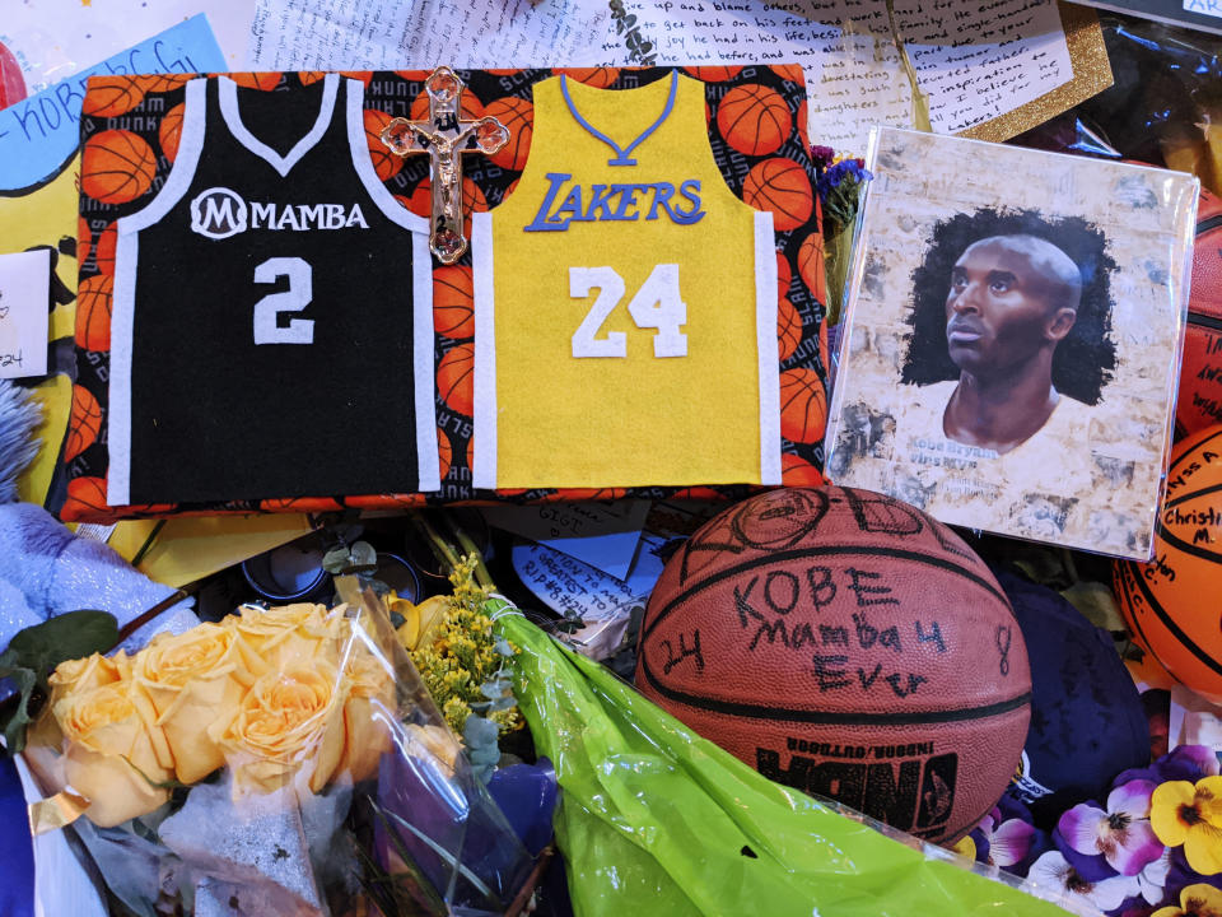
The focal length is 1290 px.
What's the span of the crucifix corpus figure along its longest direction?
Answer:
14 cm
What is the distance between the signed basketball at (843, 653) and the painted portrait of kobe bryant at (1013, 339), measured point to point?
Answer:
32 cm
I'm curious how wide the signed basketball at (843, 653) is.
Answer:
23 cm
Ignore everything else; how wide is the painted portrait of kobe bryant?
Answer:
25 cm
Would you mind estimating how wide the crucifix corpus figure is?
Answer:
8 cm
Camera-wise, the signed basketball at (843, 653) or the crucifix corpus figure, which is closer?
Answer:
the signed basketball
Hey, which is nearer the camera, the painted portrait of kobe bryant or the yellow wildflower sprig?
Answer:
the yellow wildflower sprig
